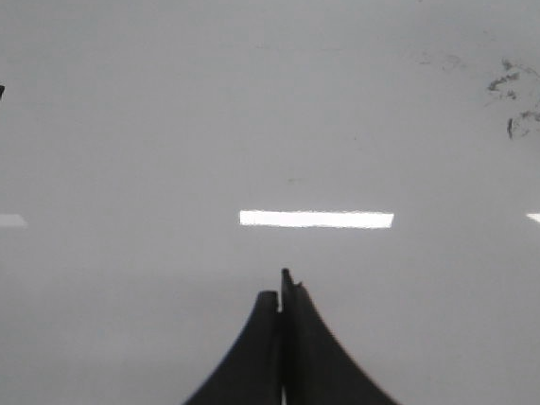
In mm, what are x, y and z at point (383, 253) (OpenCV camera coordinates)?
(79, 35, 325)

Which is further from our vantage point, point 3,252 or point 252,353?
point 3,252

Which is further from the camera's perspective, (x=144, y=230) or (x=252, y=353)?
(x=144, y=230)

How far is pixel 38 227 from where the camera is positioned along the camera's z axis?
1.095 ft

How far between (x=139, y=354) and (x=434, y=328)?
0.204m

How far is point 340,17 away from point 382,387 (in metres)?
0.260

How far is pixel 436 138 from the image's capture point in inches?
12.91

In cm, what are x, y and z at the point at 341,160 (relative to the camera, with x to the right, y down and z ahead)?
(5.1, -3.0, 33.0)

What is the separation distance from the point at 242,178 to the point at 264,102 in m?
0.057

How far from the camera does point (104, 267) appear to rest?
33.1 centimetres

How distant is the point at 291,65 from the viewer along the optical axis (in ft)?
1.097

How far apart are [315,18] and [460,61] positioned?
0.352 ft

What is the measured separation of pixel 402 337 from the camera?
0.321 metres

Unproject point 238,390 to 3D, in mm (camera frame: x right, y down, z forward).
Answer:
(-5, 29, 72)

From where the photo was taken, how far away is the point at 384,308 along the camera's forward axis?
323 mm

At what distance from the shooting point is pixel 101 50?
13.38 inches

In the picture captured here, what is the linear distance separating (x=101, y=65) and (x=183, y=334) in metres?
0.200

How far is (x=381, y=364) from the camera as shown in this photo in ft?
1.053

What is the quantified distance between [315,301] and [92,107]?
21.1cm

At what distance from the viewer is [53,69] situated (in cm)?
34.0
